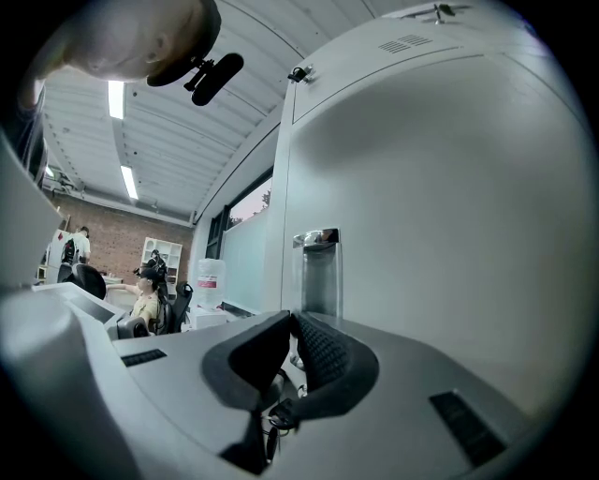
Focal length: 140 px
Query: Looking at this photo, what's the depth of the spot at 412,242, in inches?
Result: 2.9 in
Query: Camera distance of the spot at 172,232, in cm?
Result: 309.5 cm
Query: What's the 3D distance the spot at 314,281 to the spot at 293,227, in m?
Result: 0.052 m
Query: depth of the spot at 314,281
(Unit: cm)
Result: 10.7 cm
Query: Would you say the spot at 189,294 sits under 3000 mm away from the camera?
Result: yes
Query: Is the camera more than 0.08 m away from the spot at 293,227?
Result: yes
